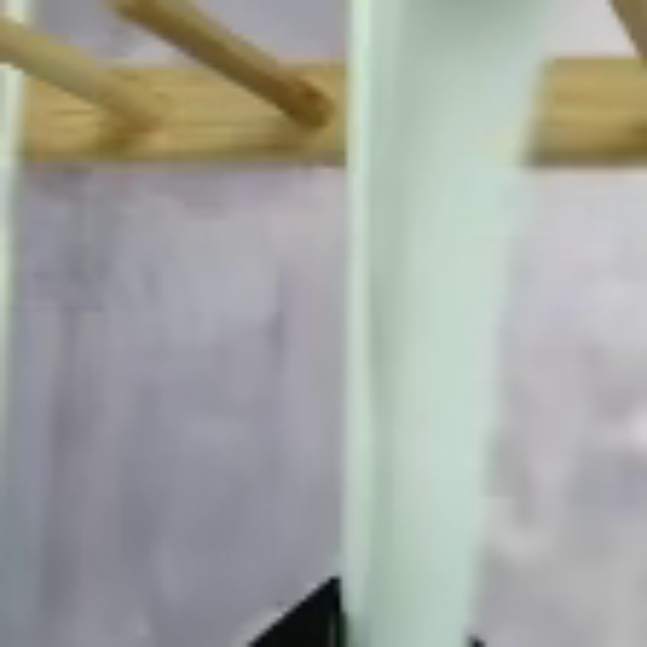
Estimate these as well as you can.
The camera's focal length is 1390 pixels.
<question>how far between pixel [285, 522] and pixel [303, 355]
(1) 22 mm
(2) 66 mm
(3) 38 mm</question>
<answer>3</answer>
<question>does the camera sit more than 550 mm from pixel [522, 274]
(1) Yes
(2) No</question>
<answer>2</answer>
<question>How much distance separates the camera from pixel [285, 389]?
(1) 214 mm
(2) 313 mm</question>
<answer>2</answer>
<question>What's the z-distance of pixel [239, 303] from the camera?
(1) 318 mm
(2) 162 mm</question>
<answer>1</answer>
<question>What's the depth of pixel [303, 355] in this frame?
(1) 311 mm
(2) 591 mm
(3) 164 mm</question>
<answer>1</answer>
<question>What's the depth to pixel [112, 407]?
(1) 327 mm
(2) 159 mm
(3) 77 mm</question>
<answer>1</answer>
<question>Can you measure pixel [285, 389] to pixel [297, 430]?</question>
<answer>10 mm.</answer>
